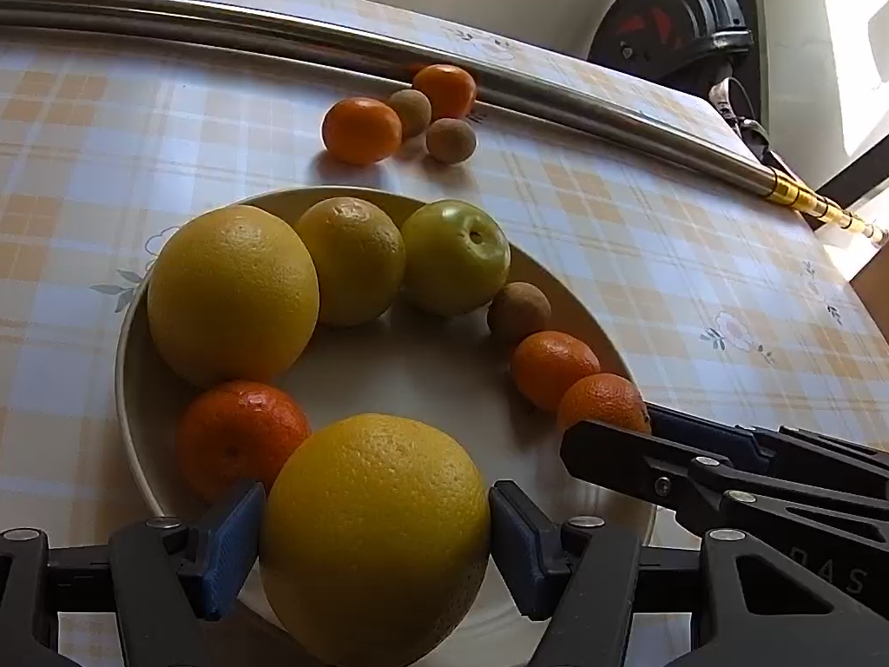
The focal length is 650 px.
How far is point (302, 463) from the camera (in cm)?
12.9
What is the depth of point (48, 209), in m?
0.24
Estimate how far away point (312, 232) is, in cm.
22.6
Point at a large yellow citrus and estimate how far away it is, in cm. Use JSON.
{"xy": [377, 518], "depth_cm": 11.8}
